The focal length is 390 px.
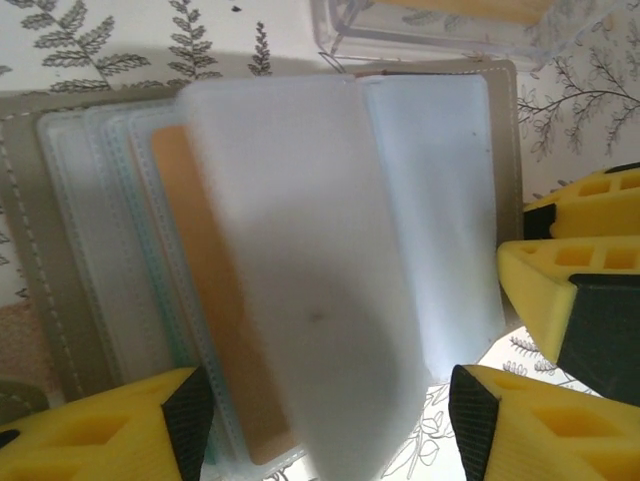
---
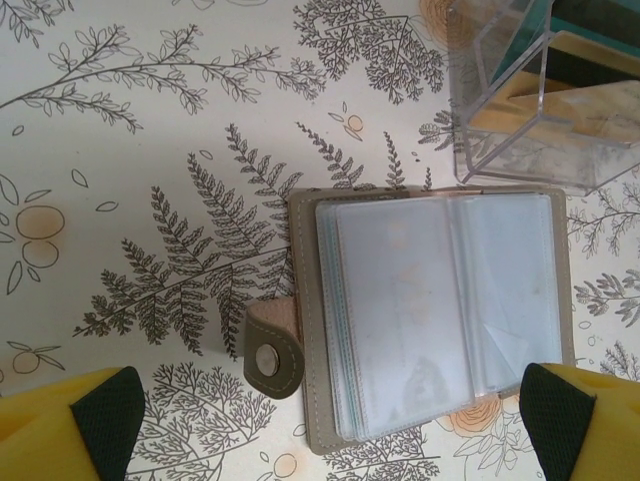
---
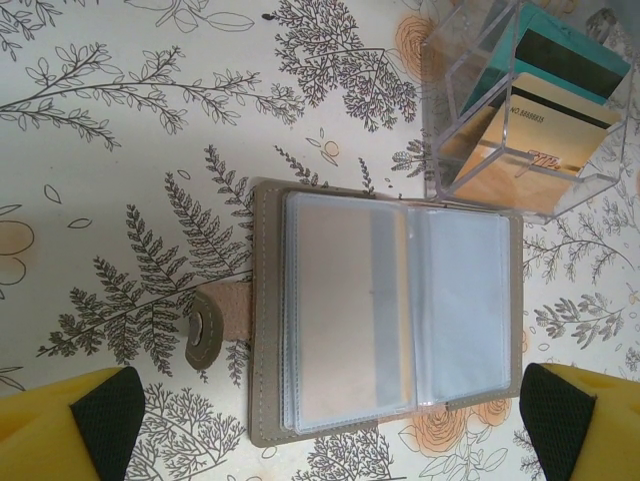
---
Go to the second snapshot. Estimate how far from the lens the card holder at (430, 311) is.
I'd say 0.171 m.
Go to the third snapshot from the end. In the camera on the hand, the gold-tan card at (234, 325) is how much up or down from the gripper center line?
I'd say 0.012 m up.
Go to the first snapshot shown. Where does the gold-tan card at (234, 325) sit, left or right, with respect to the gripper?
From what I can see, left.
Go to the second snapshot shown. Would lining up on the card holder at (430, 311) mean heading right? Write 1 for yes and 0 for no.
1
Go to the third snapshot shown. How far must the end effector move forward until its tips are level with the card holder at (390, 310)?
0.075 m ahead.
